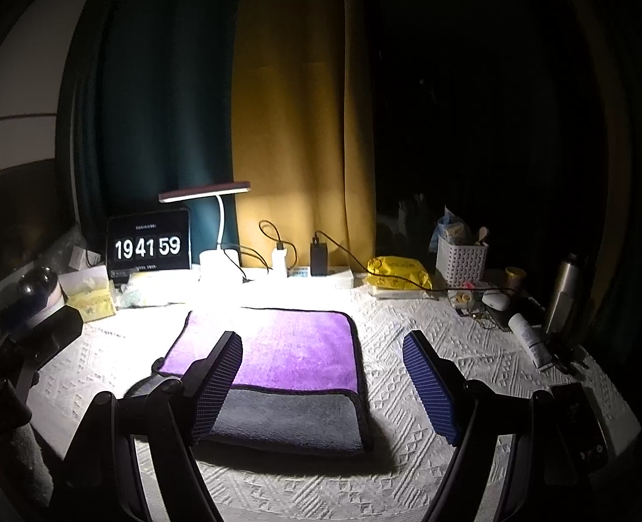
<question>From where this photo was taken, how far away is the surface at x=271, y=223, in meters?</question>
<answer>0.593 meters.</answer>
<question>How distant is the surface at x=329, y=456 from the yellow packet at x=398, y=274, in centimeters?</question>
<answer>36.6 centimeters or so.</answer>
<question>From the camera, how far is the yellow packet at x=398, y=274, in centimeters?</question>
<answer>It's 49.8 centimeters away.</answer>
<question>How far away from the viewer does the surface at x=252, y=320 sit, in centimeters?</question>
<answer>About 44.0 centimeters from the camera.</answer>
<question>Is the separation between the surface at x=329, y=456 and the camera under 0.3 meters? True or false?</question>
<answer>true</answer>
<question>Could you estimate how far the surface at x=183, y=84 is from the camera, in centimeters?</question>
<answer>43.2 centimeters, roughly.</answer>
